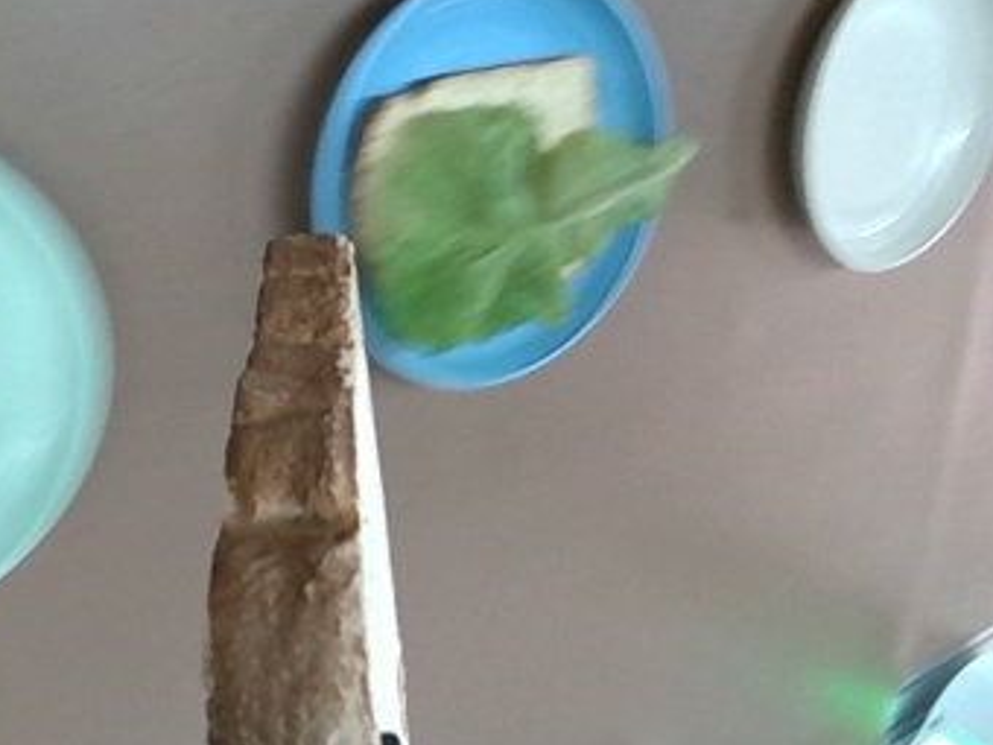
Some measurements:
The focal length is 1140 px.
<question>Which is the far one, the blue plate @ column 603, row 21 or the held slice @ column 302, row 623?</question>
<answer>the blue plate</answer>
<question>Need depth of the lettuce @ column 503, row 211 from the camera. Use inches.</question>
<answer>approx. 20.1 inches</answer>
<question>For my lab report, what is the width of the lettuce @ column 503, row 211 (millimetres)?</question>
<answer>approx. 103 millimetres</answer>
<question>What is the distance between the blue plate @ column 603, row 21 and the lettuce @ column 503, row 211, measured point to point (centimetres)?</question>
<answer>approx. 10.7 centimetres</answer>
